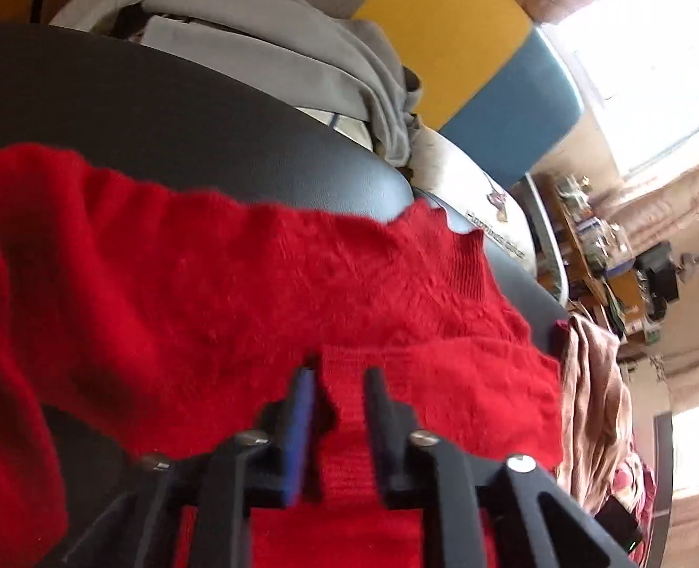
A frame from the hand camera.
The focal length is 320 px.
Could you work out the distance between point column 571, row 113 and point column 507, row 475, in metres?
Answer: Roughly 1.150 metres in a straight line.
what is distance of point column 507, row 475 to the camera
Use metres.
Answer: Somewhere near 0.063 metres.
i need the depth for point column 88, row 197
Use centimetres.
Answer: 13.1 centimetres from the camera.
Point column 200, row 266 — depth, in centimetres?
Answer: Roughly 15.9 centimetres.
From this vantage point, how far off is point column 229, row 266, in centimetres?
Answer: 17.0 centimetres or so.
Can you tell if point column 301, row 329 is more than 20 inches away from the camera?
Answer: no
